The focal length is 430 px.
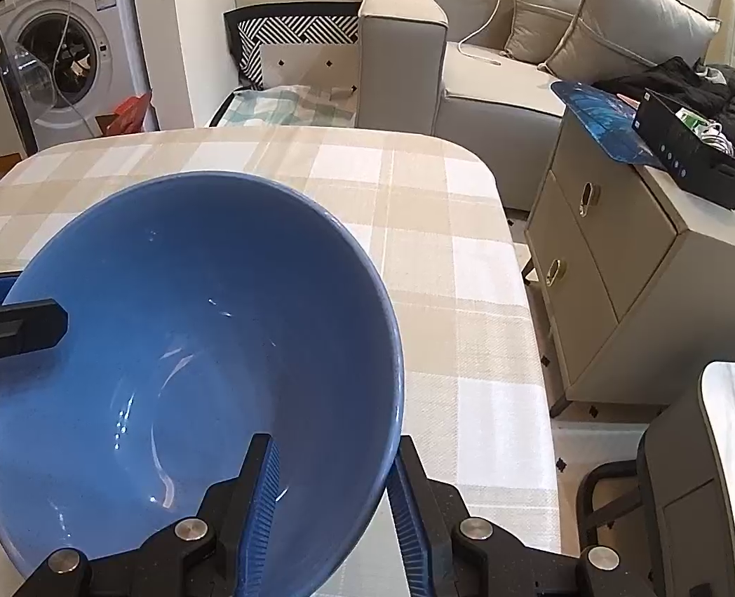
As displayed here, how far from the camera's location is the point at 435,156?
19.20 inches

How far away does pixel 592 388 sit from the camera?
25.07 inches

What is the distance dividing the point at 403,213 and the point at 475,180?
0.371 ft

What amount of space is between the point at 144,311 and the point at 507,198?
1073 millimetres

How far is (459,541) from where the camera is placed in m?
0.07

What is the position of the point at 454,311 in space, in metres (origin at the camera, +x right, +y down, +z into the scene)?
(0.067, 0.009, 0.327)

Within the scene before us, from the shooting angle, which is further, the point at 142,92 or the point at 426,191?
the point at 142,92

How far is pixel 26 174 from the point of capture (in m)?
0.47

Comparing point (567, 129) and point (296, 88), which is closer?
point (567, 129)

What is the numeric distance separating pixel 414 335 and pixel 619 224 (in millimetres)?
422

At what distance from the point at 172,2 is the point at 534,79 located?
40.40 inches

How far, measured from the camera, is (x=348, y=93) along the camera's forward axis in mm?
1595

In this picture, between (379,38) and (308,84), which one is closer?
(379,38)

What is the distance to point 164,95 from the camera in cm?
111.8

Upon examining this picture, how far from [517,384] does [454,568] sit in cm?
23.6

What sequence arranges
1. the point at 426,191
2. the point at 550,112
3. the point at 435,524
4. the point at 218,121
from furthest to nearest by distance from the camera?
the point at 218,121, the point at 550,112, the point at 426,191, the point at 435,524

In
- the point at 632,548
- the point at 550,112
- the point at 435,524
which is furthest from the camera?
the point at 550,112

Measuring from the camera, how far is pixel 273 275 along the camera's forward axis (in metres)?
0.17

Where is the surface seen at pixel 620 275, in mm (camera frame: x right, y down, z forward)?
(357, -41, 532)

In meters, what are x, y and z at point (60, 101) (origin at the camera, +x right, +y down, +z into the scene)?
(-0.964, -0.678, 1.022)

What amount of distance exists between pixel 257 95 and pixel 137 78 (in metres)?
0.51

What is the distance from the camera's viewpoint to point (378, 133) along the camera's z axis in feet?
1.69

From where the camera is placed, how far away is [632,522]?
60.5 centimetres
